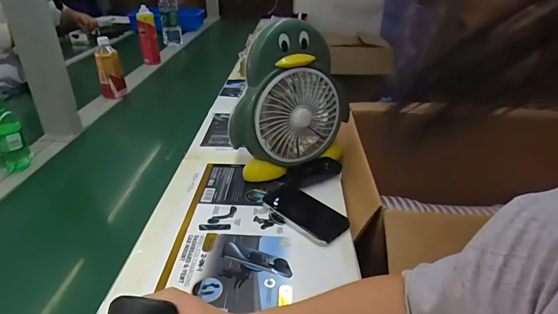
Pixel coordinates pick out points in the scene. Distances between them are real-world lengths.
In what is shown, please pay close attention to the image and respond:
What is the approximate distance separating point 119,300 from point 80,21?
211.5cm

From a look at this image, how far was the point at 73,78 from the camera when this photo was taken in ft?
7.314

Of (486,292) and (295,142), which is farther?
(295,142)

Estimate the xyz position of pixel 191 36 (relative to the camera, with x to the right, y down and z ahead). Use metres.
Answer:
(-0.493, -0.675, 2.008)

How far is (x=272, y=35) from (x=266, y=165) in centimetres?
24.5

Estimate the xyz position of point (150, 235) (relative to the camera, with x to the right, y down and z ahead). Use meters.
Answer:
(-0.210, 0.128, 0.586)

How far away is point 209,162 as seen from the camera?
0.795 meters

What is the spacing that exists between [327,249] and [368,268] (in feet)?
0.253

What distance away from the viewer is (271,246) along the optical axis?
567 mm

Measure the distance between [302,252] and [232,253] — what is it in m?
0.106

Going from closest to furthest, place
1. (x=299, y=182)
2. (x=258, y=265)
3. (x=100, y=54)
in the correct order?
(x=258, y=265)
(x=299, y=182)
(x=100, y=54)

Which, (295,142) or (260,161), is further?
(295,142)

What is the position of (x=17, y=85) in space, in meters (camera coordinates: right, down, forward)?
(-0.945, -0.257, 1.283)

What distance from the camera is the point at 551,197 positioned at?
0.930 feet

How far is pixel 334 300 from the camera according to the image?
15.87 inches

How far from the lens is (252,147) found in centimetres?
70.1

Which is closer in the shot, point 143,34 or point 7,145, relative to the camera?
point 7,145

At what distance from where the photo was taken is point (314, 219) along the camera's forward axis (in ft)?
1.976

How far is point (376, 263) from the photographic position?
56.9cm

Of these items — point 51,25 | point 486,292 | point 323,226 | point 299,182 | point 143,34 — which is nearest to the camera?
point 486,292

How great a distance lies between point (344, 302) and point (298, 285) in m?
0.113

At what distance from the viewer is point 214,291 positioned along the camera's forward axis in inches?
19.27

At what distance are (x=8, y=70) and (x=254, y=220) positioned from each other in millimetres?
1192
